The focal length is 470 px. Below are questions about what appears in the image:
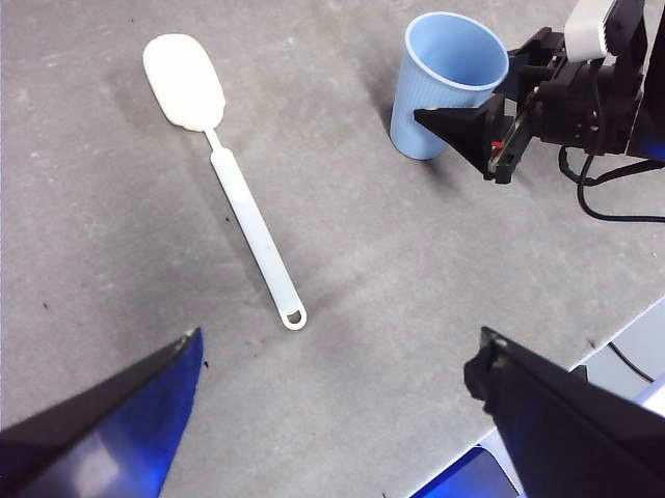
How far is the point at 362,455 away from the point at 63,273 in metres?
0.257

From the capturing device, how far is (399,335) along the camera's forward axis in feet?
1.234

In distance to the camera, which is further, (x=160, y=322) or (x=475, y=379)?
(x=160, y=322)

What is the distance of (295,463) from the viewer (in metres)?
0.325

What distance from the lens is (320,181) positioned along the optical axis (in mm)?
426

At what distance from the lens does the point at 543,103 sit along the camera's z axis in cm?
34.4

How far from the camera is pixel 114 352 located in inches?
13.24

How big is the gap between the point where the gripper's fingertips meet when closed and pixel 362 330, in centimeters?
24.3

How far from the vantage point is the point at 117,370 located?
1.088ft

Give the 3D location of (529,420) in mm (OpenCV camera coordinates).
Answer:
(42, 38, 105)

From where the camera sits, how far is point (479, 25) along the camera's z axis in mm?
384

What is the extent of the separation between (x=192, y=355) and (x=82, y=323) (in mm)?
265

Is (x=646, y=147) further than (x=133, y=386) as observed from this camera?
Yes

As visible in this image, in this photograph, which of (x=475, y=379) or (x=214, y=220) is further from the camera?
(x=214, y=220)

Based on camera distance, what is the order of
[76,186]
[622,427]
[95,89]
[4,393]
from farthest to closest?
[95,89], [76,186], [4,393], [622,427]

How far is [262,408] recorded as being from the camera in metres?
0.336

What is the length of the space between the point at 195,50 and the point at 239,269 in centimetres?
19.2

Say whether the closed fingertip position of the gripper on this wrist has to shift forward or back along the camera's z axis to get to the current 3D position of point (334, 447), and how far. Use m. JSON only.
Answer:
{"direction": "forward", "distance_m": 0.201}

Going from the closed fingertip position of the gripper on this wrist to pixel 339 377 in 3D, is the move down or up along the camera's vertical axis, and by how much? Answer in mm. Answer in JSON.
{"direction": "down", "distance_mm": 69}

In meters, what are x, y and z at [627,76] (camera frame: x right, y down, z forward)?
(0.184, -0.112, 0.304)

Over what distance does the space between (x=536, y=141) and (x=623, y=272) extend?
0.506ft

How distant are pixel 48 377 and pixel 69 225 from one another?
0.117 m

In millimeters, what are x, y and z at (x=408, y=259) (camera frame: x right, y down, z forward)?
(59, 9, 406)

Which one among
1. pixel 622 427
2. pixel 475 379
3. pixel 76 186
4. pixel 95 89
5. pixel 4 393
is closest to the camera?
pixel 622 427

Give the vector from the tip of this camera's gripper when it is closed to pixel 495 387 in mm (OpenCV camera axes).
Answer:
(40, 8, -12)

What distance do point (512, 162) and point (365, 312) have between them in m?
0.162

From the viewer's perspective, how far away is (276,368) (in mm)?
349
